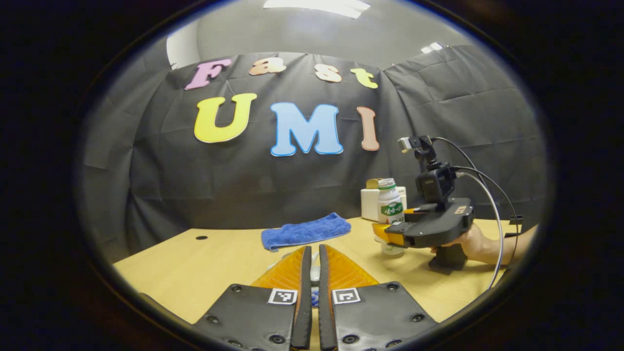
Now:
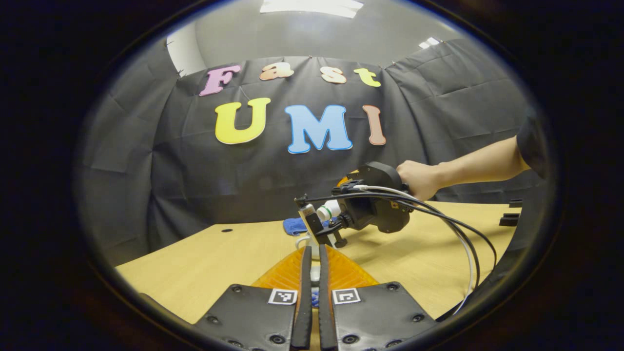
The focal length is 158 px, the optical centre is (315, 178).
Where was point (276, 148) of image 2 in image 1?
[258, 149]
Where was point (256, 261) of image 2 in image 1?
[226, 283]
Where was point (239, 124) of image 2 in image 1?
[220, 121]
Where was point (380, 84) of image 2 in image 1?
[377, 85]
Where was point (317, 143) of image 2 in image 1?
[304, 145]
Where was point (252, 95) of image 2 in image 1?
[238, 90]
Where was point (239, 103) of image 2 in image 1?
[222, 98]
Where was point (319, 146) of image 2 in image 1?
[305, 149]
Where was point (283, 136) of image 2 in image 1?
[267, 136]
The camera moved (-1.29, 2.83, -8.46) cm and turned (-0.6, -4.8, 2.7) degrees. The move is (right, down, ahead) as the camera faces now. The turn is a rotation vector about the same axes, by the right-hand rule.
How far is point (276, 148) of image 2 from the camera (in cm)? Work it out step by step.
Match in image 1: (258, 149)
Lens distortion: small
With the camera's turn undone = (258, 149) rotated by (0.6, 4.8, -2.7) degrees = (271, 150)
Disparity in x = 271 - 276 = -5 px, too small to triangulate
Depth ≈ 79.0 cm
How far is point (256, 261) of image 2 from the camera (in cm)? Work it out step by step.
Match in image 1: (226, 283)
Lens distortion: too large to triangulate
Depth ≈ 32.8 cm
